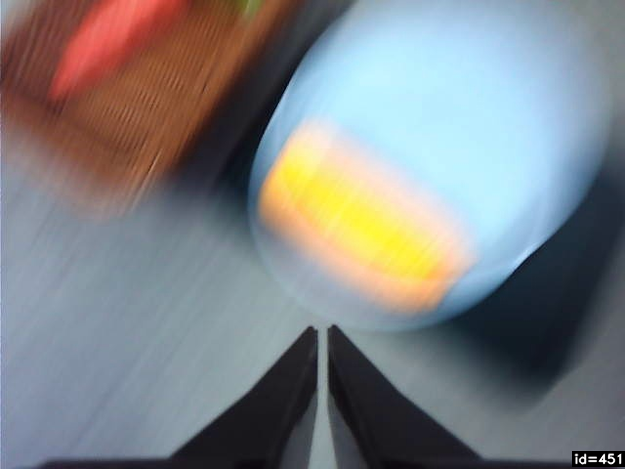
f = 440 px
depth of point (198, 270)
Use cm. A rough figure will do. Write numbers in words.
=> Thirty-one centimetres.
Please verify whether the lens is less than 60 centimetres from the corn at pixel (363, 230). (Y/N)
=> Y.
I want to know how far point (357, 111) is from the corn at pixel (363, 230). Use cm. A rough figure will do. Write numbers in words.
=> Eleven centimetres.
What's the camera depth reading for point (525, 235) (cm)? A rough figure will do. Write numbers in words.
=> Twenty-eight centimetres.
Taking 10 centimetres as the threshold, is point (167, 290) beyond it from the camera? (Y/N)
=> Y.
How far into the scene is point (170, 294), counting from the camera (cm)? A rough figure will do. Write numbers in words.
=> Thirty-one centimetres.
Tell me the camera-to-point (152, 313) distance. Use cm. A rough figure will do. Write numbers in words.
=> Thirty-one centimetres.
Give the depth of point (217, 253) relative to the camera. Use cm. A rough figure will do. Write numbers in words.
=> Thirty-two centimetres.
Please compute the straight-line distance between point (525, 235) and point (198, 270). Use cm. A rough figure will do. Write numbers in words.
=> Twenty-two centimetres.
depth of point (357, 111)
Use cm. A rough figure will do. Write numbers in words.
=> Thirty-three centimetres.
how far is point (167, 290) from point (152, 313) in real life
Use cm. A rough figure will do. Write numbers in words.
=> Two centimetres.
